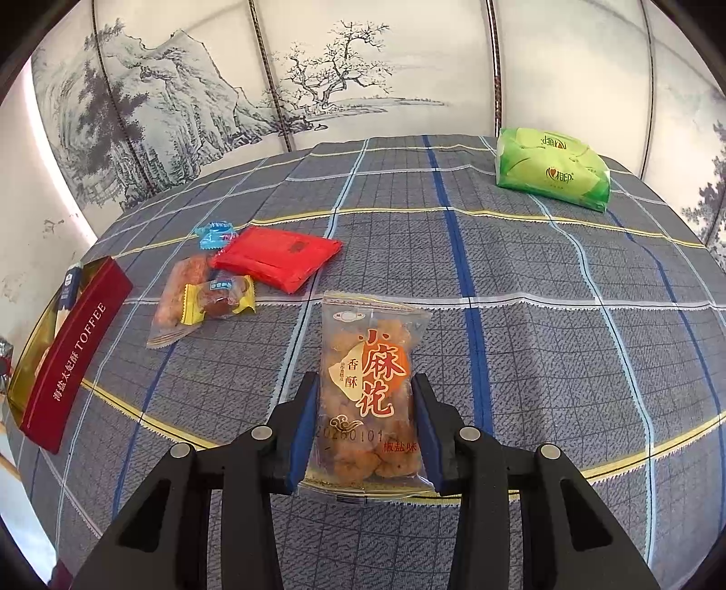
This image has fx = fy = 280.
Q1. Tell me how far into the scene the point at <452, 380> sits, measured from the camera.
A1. 132 millimeters

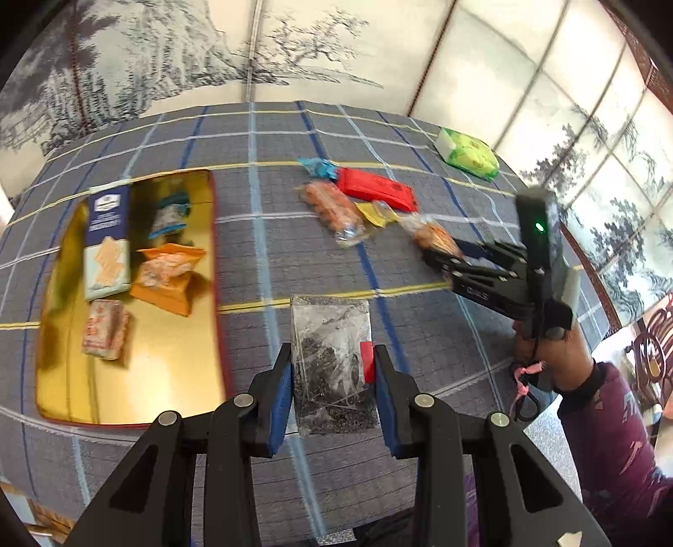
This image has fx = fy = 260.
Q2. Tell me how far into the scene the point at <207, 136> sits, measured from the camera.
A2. 349 millimeters

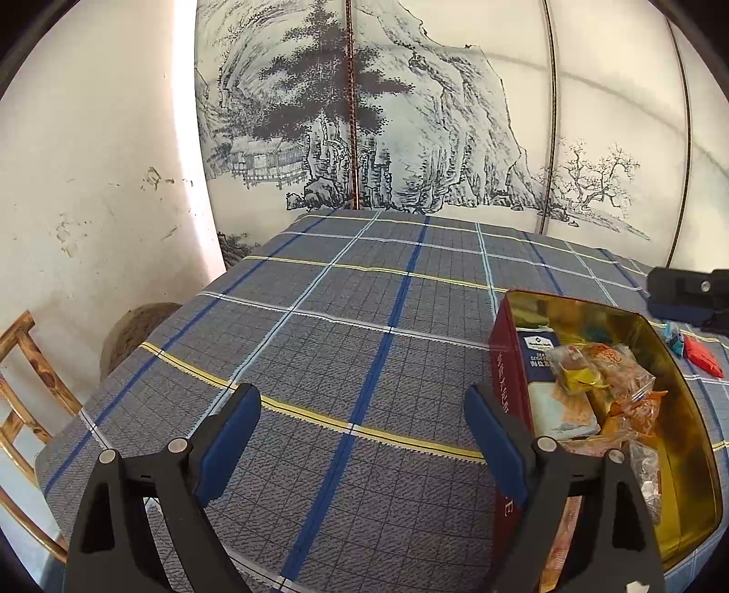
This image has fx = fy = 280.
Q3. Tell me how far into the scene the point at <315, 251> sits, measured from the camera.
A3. 415 millimeters

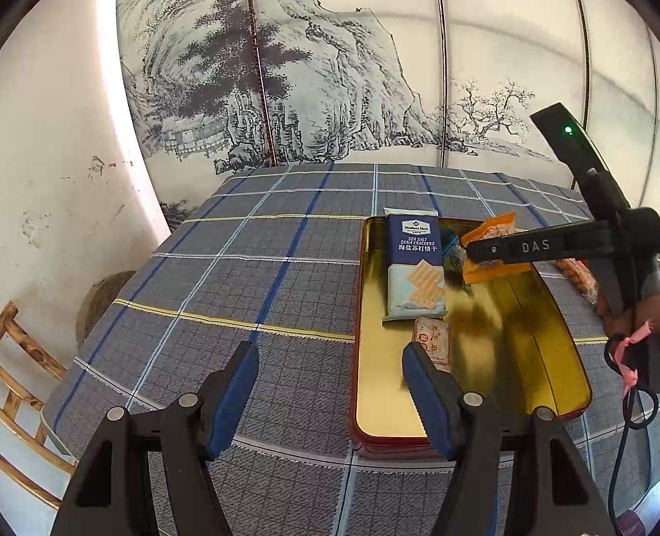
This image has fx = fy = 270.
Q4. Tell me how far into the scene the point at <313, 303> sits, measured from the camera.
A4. 271 millimeters

